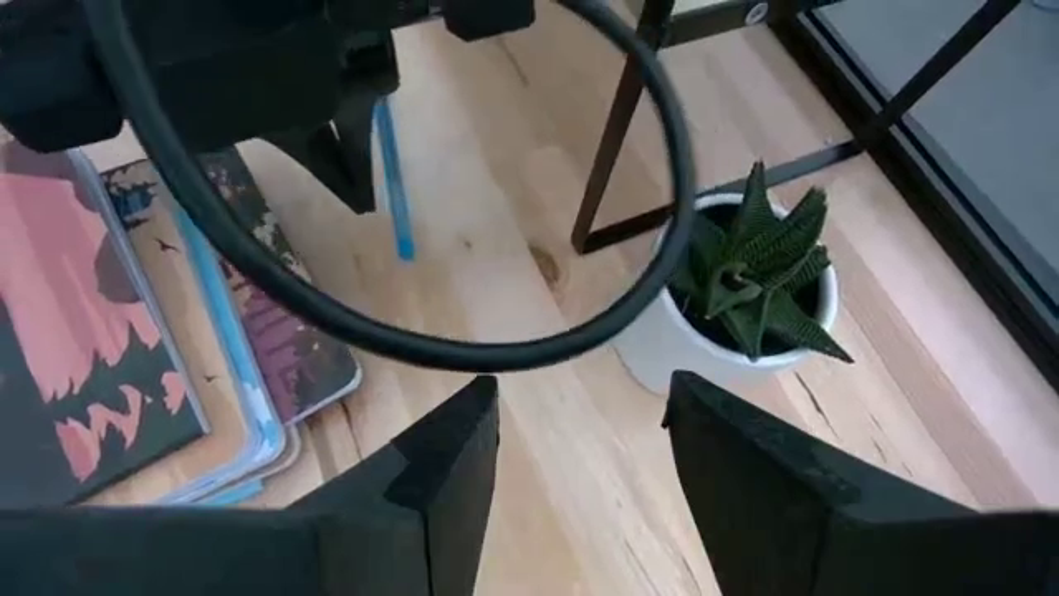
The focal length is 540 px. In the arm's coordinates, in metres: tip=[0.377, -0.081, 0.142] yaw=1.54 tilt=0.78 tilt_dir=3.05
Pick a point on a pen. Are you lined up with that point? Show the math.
Pen: pixel (392, 173)
Going straight down, the gripper lands at: (533, 474)
Gap right in the image ≈ -0.079 m
Gap up in the image ≈ 0.157 m
Image right, in the arm's axes = (cos(yaw), sin(yaw)) = (cos(1.54), sin(1.54)) = (0.031, 1.000)
Image up, in the arm's axes = (-sin(yaw), cos(yaw)) = (-1.000, 0.031)
Move = gap right × image right + gap up × image up = -0.079 × (0.031, 1.000) + 0.157 × (-1.000, 0.031) = (-0.159, -0.074) m
Target = tip + move = (0.377, -0.081) + (-0.159, -0.074) = (0.218, -0.155) m
Distance to move = √((-0.159)² + (-0.074)²) = 0.175 m
Lined up (within 0.02 m)? 0.175 ≥ 0.02, so no
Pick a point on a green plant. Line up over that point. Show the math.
Green plant: pixel (753, 282)
Going straight down, the gripper lands at: (533, 474)
Gap right in the image ≈ 0.074 m
Gap up in the image ≈ 0.058 m
Image right, in the arm's axes = (cos(yaw), sin(yaw)) = (cos(1.54), sin(1.54)) = (0.031, 1.000)
Image up, in the arm's axes = (-sin(yaw), cos(yaw)) = (-1.000, 0.031)
Move = gap right × image right + gap up × image up = 0.074 × (0.031, 1.000) + 0.058 × (-1.000, 0.031) = (-0.056, 0.076) m
Target = tip + move = (0.377, -0.081) + (-0.056, 0.076) = (0.321, -0.005) m
Distance to move = √((-0.056)² + 0.076²) = 0.094 m
Lined up already (within 0.02 m)? 0.094 ≥ 0.02, so no
